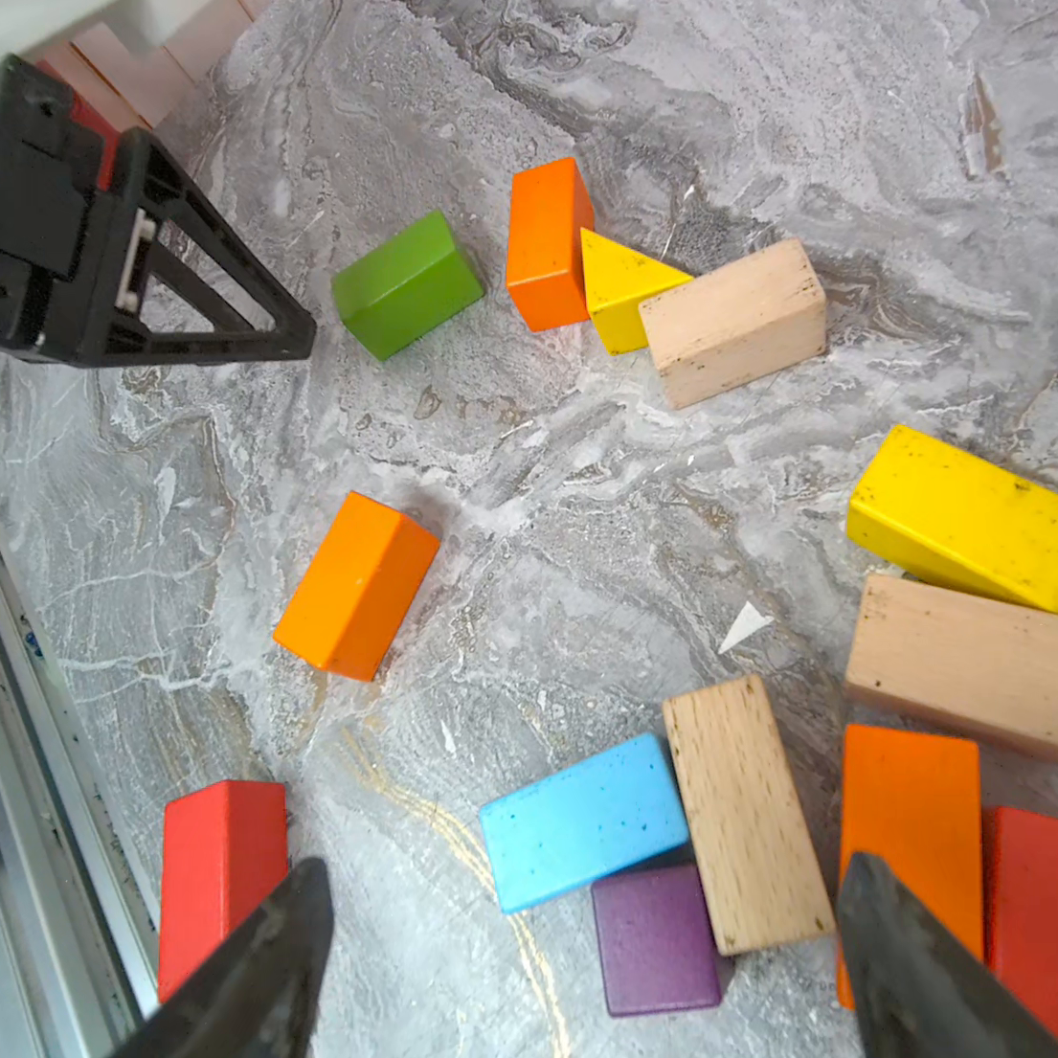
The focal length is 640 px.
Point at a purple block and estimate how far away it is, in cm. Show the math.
Location: (655, 941)
Endpoints: (599, 948), (711, 933)
Size in pixels = sqrt((711 - 599)^2 + (948 - 933)^2) = 113 px
Physical size: about 3.0 cm
Distance from the camera = focal length * physical size / size in pixels = 640 * 3.0 / 113 = 17.0 cm
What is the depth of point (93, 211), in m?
0.17
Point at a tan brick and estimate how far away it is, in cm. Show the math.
Location: (748, 819)
Endpoints: (689, 830), (800, 802)
Size in pixels = sqrt((800 - 689)^2 + (830 - 802)^2) = 114 px
Physical size: about 2.9 cm
Distance from the camera = focal length * physical size / size in pixels = 640 * 2.9 / 114 = 16.3 cm
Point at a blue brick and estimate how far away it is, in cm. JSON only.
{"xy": [583, 821], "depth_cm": 18.0}
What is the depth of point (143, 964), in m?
0.26
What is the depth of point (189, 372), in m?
0.36
